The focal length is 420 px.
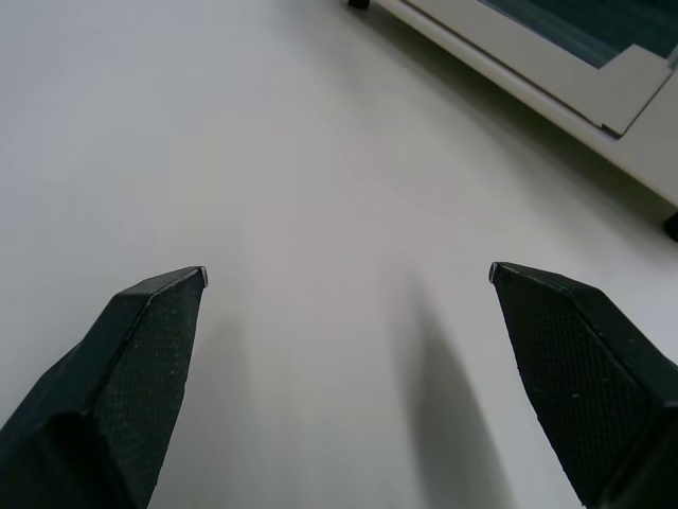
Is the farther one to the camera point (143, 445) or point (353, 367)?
point (353, 367)

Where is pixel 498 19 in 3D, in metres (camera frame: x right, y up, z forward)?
(0.075, 0.107, 0.189)

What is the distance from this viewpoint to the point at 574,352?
2.71 inches

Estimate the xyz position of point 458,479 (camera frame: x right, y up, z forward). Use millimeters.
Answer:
(30, -55, 100)

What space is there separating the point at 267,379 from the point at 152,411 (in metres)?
0.042

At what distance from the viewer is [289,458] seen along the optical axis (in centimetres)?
9.8

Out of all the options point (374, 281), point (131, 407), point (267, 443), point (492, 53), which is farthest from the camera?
point (492, 53)

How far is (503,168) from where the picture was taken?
0.200 meters

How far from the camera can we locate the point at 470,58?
20.6cm

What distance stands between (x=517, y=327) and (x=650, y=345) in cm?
2.9

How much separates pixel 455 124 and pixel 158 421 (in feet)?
0.660

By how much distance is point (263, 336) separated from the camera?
117 millimetres

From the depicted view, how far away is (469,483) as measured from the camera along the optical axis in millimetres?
100

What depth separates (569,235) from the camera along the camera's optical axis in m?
0.172

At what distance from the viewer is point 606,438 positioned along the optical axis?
6.2cm

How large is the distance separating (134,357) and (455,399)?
0.084 metres

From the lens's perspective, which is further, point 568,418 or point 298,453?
point 298,453

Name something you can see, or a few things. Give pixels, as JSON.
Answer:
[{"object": "bare pale table", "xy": [266, 139]}]
